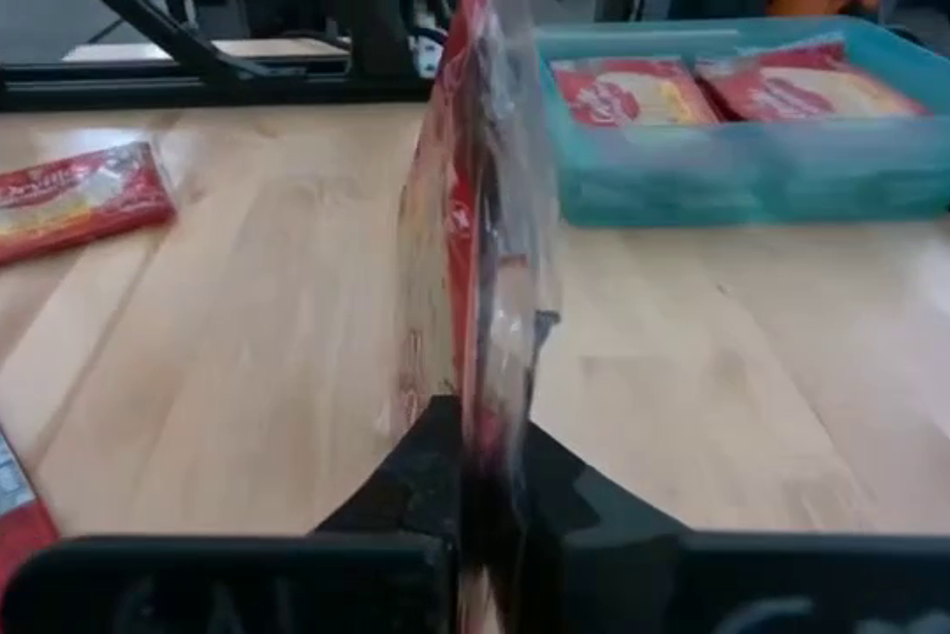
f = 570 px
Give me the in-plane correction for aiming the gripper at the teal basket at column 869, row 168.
Just 24.2cm right and 2.6cm up.

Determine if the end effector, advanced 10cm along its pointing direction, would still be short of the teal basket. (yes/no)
Yes

